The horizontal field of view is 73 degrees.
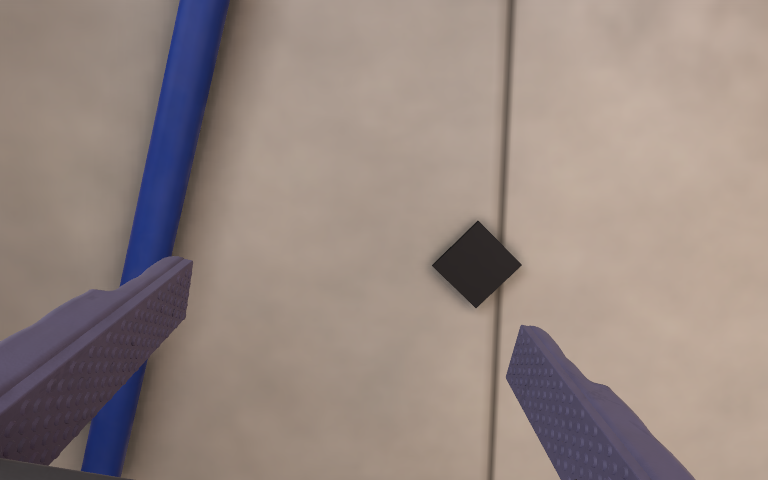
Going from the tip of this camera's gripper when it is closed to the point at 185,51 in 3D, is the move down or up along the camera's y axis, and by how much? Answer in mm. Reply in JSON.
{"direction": "up", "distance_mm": 157}

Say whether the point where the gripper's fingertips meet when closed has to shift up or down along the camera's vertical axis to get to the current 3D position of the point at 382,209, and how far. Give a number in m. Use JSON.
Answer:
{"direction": "up", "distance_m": 0.055}

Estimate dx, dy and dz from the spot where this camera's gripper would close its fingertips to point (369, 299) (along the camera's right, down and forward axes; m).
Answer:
(0.000, 0.016, 0.213)

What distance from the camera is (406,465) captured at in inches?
17.86

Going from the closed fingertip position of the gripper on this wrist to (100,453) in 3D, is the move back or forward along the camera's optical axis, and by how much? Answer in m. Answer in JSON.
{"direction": "forward", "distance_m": 0.203}

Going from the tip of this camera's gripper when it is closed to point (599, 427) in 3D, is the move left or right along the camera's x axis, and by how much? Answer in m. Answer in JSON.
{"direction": "right", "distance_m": 0.068}

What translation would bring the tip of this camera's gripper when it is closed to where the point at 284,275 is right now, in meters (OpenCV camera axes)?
(-0.067, -0.004, 0.206)

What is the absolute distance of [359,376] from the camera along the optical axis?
433 millimetres

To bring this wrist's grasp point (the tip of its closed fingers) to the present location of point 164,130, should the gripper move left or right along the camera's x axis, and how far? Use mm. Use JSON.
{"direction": "left", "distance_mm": 139}

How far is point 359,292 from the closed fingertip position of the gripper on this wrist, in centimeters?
21.2

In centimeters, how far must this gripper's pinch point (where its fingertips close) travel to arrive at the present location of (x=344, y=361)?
23.5

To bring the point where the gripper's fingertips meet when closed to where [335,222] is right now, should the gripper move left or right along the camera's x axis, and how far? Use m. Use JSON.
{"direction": "left", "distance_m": 0.026}

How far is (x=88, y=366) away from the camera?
4.92 inches

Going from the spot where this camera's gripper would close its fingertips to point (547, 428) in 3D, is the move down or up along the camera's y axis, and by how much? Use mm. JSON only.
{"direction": "down", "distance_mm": 28}

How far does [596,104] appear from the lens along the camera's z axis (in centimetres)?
39.2

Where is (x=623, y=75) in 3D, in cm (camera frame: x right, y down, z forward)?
(17.8, -12.2, 38.8)

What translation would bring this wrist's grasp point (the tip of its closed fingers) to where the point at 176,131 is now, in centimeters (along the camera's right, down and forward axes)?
(-13.1, -10.6, 15.2)

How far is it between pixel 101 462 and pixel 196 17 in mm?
342
